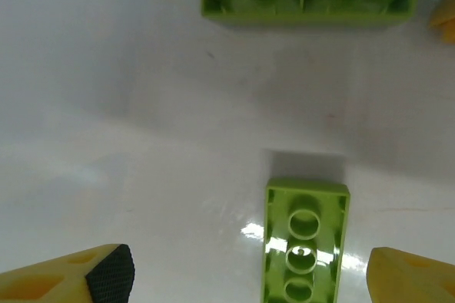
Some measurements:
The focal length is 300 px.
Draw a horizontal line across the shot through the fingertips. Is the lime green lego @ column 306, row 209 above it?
yes
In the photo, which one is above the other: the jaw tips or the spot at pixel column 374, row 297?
the jaw tips
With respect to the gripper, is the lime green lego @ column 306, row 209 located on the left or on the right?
right
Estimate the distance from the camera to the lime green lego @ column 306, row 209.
11.9 centimeters
